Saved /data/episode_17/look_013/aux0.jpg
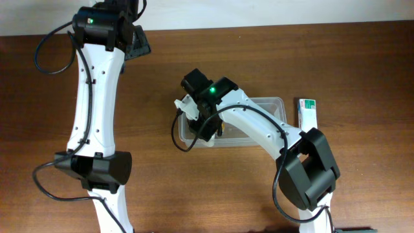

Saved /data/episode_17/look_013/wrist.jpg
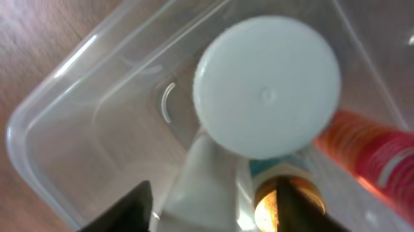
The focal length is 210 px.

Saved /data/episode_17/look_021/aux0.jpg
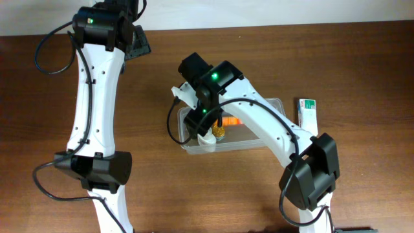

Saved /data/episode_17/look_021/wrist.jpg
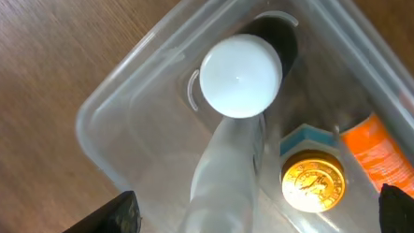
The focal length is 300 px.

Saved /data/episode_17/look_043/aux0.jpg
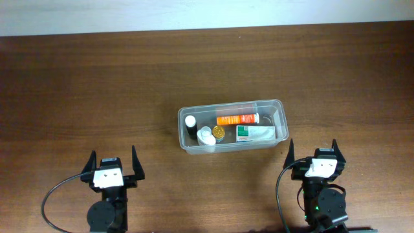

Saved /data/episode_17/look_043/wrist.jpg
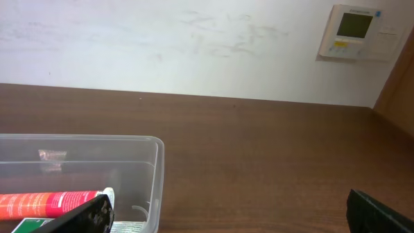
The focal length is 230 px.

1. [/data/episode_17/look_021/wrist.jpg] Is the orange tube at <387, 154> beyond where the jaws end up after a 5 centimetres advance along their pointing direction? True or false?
true
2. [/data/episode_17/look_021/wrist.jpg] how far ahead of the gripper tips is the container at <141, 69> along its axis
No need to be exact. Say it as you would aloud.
fifteen centimetres
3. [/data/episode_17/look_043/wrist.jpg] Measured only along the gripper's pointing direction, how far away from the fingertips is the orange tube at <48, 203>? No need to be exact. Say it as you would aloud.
eleven centimetres
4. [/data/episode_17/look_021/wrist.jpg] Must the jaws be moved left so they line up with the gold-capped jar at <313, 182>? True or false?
false
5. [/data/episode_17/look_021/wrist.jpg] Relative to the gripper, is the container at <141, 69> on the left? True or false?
true
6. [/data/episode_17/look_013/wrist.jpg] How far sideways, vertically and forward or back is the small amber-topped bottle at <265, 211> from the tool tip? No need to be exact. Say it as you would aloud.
three centimetres right, three centimetres down and one centimetre forward
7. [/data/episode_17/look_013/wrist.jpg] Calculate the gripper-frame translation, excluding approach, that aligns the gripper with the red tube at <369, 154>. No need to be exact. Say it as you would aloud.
six centimetres right and two centimetres up
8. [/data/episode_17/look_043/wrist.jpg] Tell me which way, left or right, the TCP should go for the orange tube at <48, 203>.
left
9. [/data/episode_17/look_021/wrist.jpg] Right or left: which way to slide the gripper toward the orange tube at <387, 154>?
right
